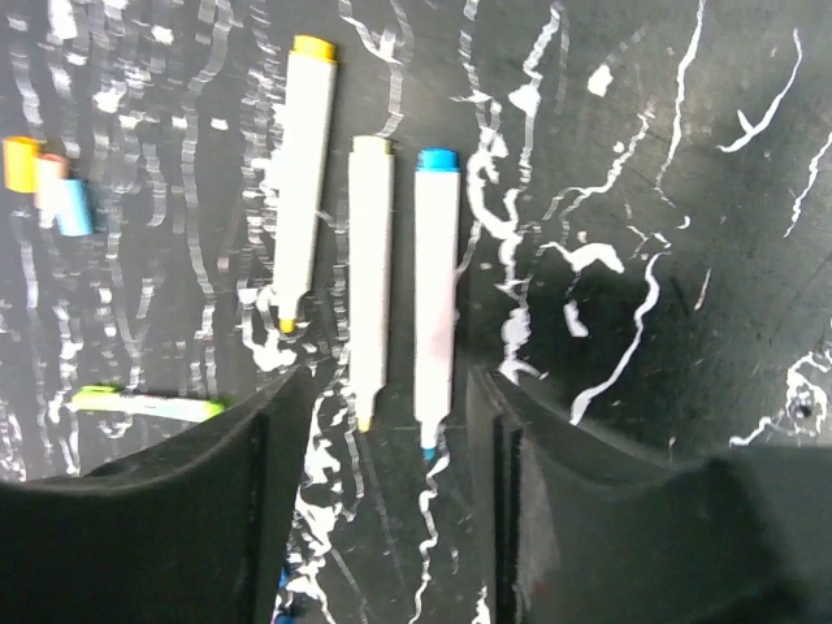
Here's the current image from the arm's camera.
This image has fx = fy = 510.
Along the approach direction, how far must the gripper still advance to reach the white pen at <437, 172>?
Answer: Depth-wise, along the approach, the white pen at <437, 172> lies in front of the fingers by 5.4 centimetres.
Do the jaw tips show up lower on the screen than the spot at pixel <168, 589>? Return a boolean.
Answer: False.
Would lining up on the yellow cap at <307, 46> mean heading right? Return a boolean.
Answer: False
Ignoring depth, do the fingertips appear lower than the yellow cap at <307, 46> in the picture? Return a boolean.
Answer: True.
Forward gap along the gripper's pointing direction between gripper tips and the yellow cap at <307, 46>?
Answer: Moving straight along its axis, the tool tip reaches the level of the yellow cap at <307, 46> after 9.8 centimetres.
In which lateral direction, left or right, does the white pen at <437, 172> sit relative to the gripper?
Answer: The side of the gripper that the white pen at <437, 172> is on is the right.
